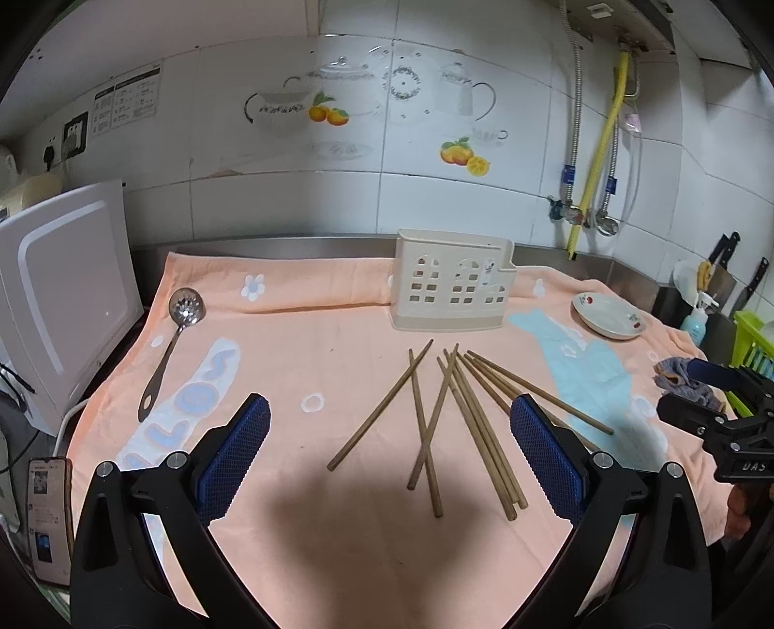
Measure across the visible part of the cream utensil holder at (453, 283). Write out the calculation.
Actual size ~ 15.8 cm
Edge pixels: (449, 331), (457, 233)
Apparent size = sqrt((457 - 449)**2 + (331 - 233)**2) = 98 px
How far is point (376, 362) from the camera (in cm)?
37.7
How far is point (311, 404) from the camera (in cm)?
30.1
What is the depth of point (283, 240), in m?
0.449
